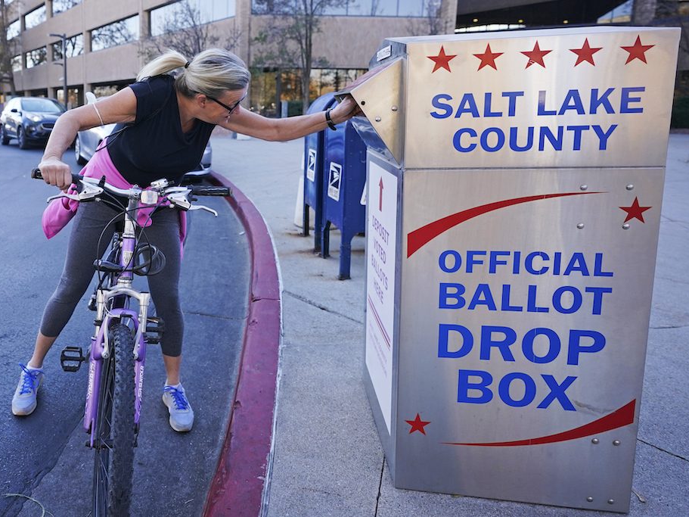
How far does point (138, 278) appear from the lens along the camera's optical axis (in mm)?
5715

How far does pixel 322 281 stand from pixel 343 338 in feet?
4.45

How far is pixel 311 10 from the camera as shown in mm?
33070

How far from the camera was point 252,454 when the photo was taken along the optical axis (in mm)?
2792

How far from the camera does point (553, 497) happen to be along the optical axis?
2.47 meters

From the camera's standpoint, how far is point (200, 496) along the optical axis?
103 inches

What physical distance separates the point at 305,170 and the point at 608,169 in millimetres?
4847

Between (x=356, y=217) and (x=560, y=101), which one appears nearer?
(x=560, y=101)

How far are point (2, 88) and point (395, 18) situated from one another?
177 feet

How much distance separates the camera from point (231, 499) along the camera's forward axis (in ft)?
8.10

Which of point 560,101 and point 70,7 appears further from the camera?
point 70,7

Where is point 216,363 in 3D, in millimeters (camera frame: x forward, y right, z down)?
(3957, -799, 657)

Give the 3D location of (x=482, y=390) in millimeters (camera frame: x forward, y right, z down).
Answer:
(2437, 526, 503)

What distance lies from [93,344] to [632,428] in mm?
2047

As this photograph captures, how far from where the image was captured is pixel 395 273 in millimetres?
2451

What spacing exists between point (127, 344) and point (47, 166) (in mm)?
678

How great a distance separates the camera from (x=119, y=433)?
2136 millimetres

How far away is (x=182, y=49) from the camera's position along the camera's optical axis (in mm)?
32579

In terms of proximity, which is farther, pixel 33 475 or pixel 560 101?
pixel 33 475

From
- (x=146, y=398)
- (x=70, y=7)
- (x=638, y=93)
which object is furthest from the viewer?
(x=70, y=7)

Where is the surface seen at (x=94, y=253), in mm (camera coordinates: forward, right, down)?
(2895, -1149, -24)

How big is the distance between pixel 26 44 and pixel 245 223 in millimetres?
65115

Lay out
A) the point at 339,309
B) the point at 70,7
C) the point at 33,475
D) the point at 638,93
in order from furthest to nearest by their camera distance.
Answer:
the point at 70,7 > the point at 339,309 > the point at 33,475 > the point at 638,93
